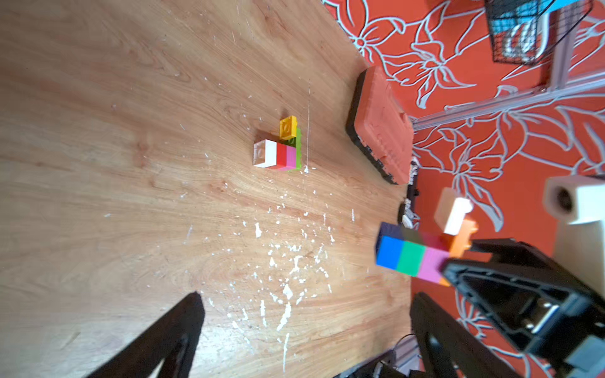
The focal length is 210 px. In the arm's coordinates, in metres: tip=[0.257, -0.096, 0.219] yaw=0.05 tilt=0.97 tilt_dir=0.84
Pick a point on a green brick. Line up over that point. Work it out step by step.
Green brick: pixel (412, 251)
Spot straight below the gripper: (175, 253)
Error right in the picture ≈ 0.150 m
Error up in the picture ≈ 0.004 m
Picture right, in the arm's axes = (cos(yaw), sin(yaw)) = (cos(0.05), sin(0.05)) = (0.999, 0.050)
Picture up, in the arm's axes = (-sin(yaw), cos(yaw)) = (-0.050, 0.999)
Move = error right · picture right + error up · picture up = 0.150 · (0.999, 0.050) + 0.004 · (-0.050, 0.999) = (0.150, 0.011) m
Target = tip + move = (0.257, -0.096) + (0.150, 0.011) = (0.407, -0.085) m
Distance to move = √(0.150² + 0.011²) = 0.150 m
Lined up already (within 0.02 m)? 0.150 ≥ 0.02, so no
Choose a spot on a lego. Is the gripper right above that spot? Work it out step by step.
Lego: pixel (265, 148)
Spot straight below the gripper: (175, 253)
Error right in the picture ≈ 0.092 m
Error up in the picture ≈ 0.126 m
Picture right, in the arm's axes = (cos(yaw), sin(yaw)) = (cos(0.05), sin(0.05)) = (0.999, 0.050)
Picture up, in the arm's axes = (-sin(yaw), cos(yaw)) = (-0.050, 0.999)
Move = error right · picture right + error up · picture up = 0.092 · (0.999, 0.050) + 0.126 · (-0.050, 0.999) = (0.086, 0.130) m
Target = tip + move = (0.257, -0.096) + (0.086, 0.130) = (0.343, 0.034) m
Distance to move = √(0.086² + 0.130²) = 0.156 m
Lined up (within 0.02 m)? 0.156 ≥ 0.02, so no
